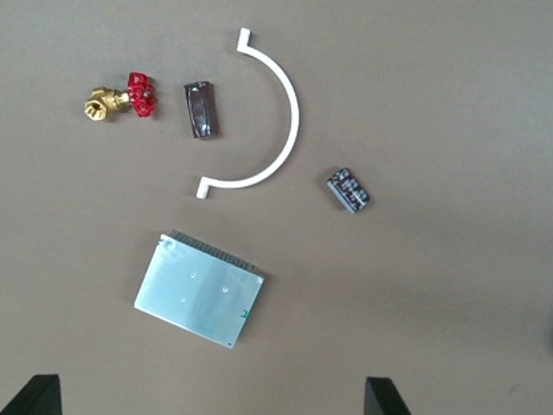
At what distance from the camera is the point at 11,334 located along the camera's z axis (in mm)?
660

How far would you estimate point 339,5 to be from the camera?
0.58m

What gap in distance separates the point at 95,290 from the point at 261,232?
8.98 inches

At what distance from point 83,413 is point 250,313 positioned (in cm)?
27.2

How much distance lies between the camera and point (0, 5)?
589 mm

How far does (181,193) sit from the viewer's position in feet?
2.05

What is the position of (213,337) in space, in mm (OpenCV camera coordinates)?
(-77, 156, 616)

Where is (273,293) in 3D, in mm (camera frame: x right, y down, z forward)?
(-5, 107, 645)

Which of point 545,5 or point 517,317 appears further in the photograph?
point 517,317

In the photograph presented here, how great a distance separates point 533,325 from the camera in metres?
0.65

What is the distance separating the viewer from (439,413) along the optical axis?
67.0cm

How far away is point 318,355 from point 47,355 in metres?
0.36

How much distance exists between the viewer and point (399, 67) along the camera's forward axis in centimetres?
59.6

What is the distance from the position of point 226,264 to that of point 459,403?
351mm

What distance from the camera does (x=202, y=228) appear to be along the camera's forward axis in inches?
24.90

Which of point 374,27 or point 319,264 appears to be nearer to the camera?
point 374,27

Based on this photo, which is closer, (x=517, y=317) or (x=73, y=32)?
(x=73, y=32)

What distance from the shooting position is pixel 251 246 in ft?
2.08

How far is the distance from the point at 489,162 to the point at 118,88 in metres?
0.45

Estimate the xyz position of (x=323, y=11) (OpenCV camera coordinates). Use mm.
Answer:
(52, -222, 586)

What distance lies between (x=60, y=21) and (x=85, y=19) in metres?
0.03
